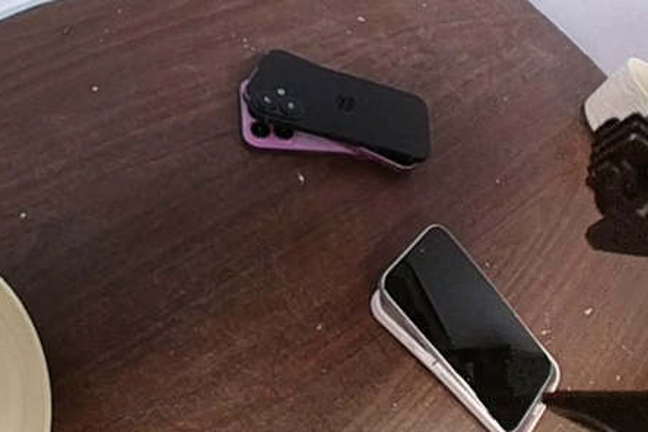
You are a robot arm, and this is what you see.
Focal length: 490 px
I'm trying to figure out if the white-rimmed phone or the phone case at x=295, y=94 is closer to the camera. Which?
white-rimmed phone
How far does the phone case at x=295, y=94 extend at its longest (cm)? Leave out the unit.
15.0
Please compute the straight-line distance between the phone case at x=295, y=94 and the white-rimmed phone at x=435, y=298. Use cm. Leave out the unit.
18.4
